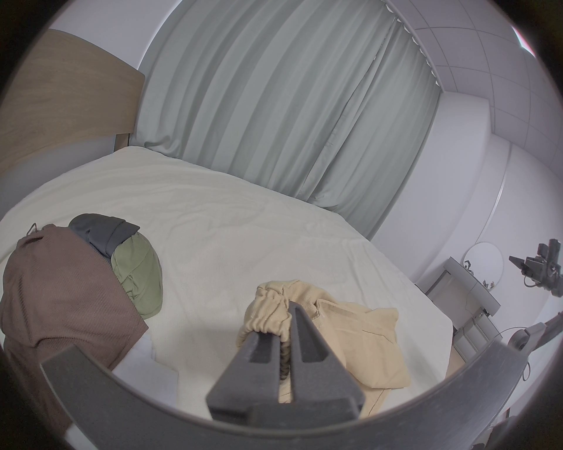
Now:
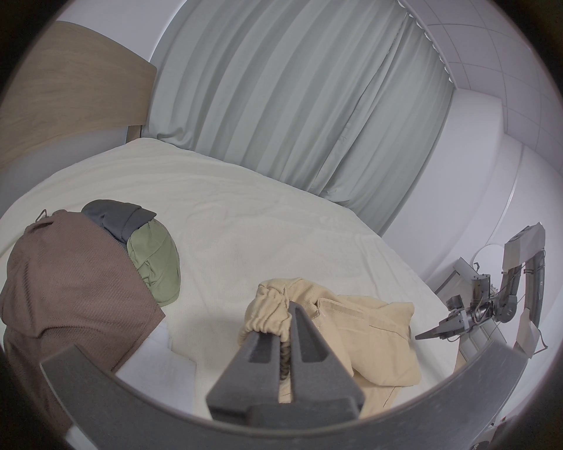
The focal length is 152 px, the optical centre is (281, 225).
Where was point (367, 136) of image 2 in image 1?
[353, 141]
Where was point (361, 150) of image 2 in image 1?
[347, 155]
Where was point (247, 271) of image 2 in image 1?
[228, 282]
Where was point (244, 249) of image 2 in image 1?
[226, 260]
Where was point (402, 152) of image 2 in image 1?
[389, 156]
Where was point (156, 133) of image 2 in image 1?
[143, 141]
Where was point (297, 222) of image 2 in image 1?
[282, 230]
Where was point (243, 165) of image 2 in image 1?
[230, 172]
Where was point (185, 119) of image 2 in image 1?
[172, 127]
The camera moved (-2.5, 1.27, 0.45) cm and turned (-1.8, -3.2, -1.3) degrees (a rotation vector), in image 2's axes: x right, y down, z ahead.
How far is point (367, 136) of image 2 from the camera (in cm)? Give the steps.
In image 1: (353, 141)
Lens distortion: too large to triangulate
Estimated depth: about 112.7 cm
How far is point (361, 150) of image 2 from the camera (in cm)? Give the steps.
In image 1: (347, 155)
Lens distortion: too large to triangulate
Estimated depth: about 119.0 cm
